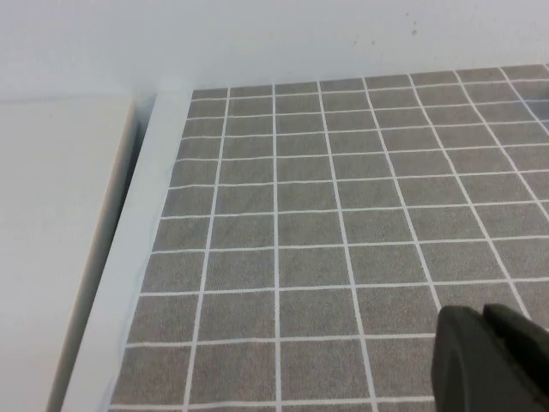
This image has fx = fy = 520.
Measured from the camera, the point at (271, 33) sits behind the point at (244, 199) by 5.7 inches.
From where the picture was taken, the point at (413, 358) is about 11.8 inches away.
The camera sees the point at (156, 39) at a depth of 23.0 inches.
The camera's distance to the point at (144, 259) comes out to 15.3 inches.
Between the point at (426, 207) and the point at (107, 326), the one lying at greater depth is the point at (426, 207).
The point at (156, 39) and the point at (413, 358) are 17.7 inches apart.
